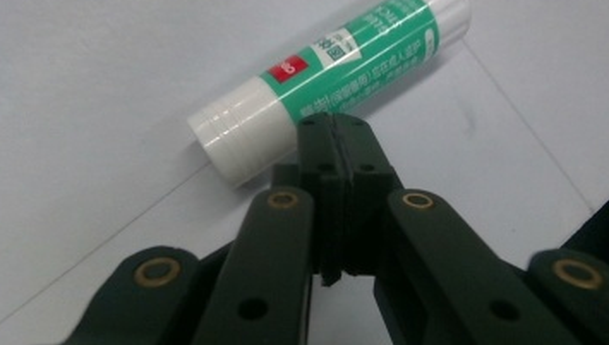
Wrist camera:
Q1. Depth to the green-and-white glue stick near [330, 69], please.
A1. 11.0 cm

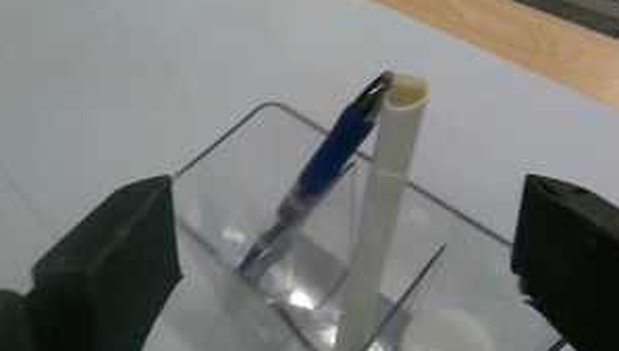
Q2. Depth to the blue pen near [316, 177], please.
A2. 16.4 cm

